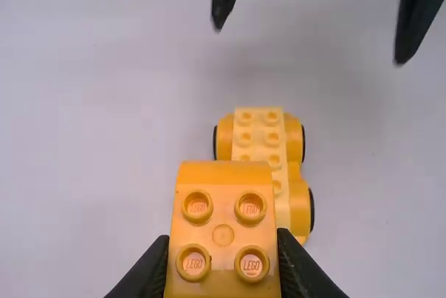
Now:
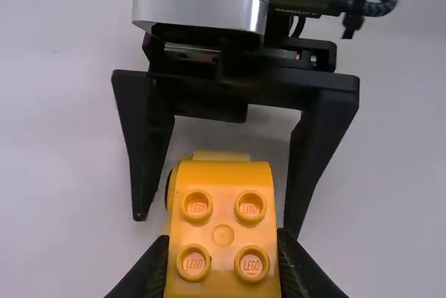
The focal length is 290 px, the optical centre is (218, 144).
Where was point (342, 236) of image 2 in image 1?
[367, 171]
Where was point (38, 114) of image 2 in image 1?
[90, 99]
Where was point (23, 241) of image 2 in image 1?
[99, 197]
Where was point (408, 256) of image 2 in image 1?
[427, 181]
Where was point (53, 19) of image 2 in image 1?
[86, 19]
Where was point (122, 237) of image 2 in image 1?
hidden
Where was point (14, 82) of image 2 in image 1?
[64, 75]
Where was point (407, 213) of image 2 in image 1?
[424, 148]
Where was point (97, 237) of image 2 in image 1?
[159, 190]
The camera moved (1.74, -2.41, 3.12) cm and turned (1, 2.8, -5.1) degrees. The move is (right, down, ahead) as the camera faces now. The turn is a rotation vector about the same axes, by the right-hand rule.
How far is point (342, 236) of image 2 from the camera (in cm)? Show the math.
Same point in image 1: (367, 171)
Lens distortion: small
Corrected for the turn = (367, 171) rotated by (-1, -2.8, 5.1) degrees = (347, 188)
Parallax in y = 188 − 236 = -48 px
Pixels from centre = 188 − 144 = 44 px
Depth = (focal length × move down − pixels from centre × move ahead) / parallax = (290 × (-2.41) − 44 × 3.12) / (-48) = (-698.9 − 137.28) / (-48) = -836.18 / (-48) = 17.4 cm
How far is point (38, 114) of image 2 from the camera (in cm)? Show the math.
Same point in image 1: (90, 99)
Lens distortion: small
Corrected for the turn = (90, 99) rotated by (-1, -2.8, 5.1) degrees = (78, 91)
Parallax in x = 78 − 38 = 40 px
Pixels from centre = 78 − 218 = -140 px
Depth = (focal length × move right − pixels from centre × move ahead) / parallax = (290 × 1.74 − (-140) × 3.12) / 40 = (504.6 − (-436.8)) / 40 = 941.4 / 40 = 23.5 cm
